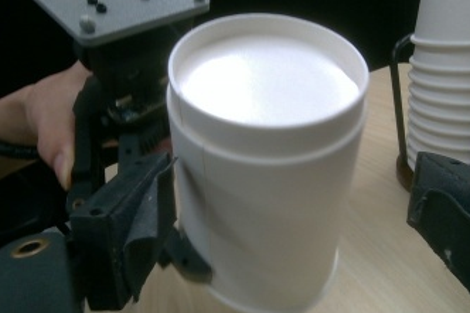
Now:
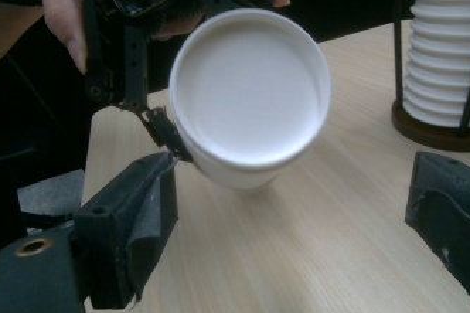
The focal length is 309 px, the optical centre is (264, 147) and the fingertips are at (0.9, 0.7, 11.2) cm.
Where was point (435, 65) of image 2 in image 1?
[437, 129]
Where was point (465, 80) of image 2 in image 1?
[468, 143]
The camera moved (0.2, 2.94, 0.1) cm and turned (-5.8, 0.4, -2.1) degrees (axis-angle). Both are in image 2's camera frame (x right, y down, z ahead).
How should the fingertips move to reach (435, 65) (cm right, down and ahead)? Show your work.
Match in image 1: (437, 129)
Lens distortion: small
Without the rotation = (437, 129) rotated by (5.8, -0.4, 2.1) degrees = (437, 104)
Disparity in y = 104 - 65 = 39 px
Pixels from centre = 104 - 147 = -43 px
Depth = (focal length × move down - pixels from centre × move ahead) / disparity = (309 × 2.94 - (-43) × 0.1) / 39 = (908.46 - (-4.3)) / 39 = 912.76 / 39 = 23.4 cm
Right of the camera ≈ 13.1 cm
Down from the camera ≈ -6.2 cm
From the fingertips = (right, down, depth) - fingertips = (13.1, -6.2, 23.4) - (0.9, 0.7, 11.2) = (12.2, -6.9, 12.2) cm
Is that point where the fingertips would close? no
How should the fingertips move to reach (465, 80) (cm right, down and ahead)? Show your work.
Match in image 1: (468, 143)
Lens distortion: small
Without the rotation = (468, 143) rotated by (5.8, -0.4, 2.1) degrees = (467, 119)
Disparity in y = 119 - 80 = 39 px
Pixels from centre = 119 - 147 = -28 px
Depth = (focal length × move down - pixels from centre × move ahead) / disparity = (309 × 2.94 - (-28) × 0.1) / 39 = (908.46 - (-2.8)) / 39 = 911.26 / 39 = 23.4 cm
Right of the camera ≈ 15.4 cm
Down from the camera ≈ -5.2 cm
From the fingertips = (right, down, depth) - fingertips = (15.4, -5.2, 23.4) - (0.9, 0.7, 11.2) = (14.5, -5.9, 12.2) cm
Is that point where the fingertips would close? no
